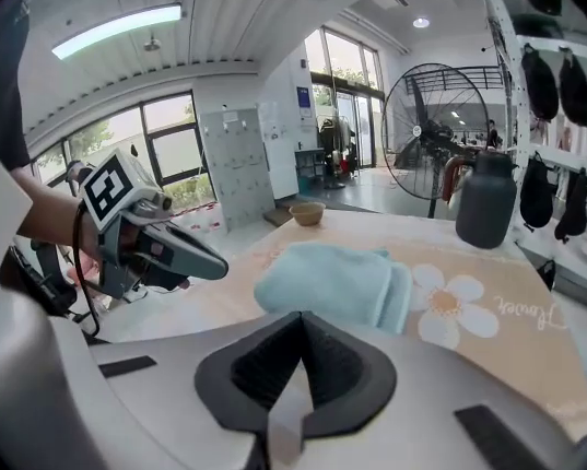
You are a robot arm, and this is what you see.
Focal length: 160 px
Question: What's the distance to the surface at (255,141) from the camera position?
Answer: 244.0 cm, roughly.

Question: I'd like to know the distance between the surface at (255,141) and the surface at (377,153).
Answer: Roughly 417.0 cm.

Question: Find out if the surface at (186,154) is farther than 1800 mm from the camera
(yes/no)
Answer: Yes

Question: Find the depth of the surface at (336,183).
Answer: It's roughly 332.1 cm from the lens.

